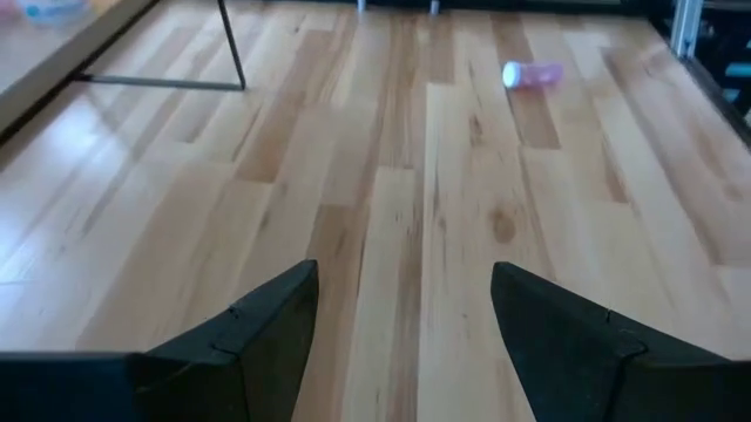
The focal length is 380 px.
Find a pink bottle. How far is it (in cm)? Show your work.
Position in the image: (522, 74)
Endpoints: (502, 75), (562, 75)
Apparent size = 562 - 502 = 60 px
True size: about 7.1 cm
Depth = focal length * true size / apparent size = 380 * 7.1 / 60 = 45.0 cm
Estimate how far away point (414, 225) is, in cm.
30.7
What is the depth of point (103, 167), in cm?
34.4
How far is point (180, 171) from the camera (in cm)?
34.2
